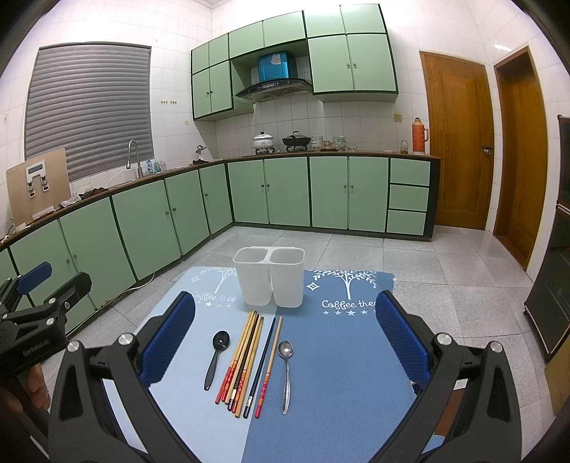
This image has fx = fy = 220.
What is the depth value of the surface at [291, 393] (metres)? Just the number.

0.28

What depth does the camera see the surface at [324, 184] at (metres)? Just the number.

1.94

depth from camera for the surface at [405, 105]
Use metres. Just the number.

1.76

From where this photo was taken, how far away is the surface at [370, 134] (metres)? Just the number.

2.05

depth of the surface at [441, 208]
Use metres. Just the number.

2.02

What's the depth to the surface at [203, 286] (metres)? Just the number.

0.57

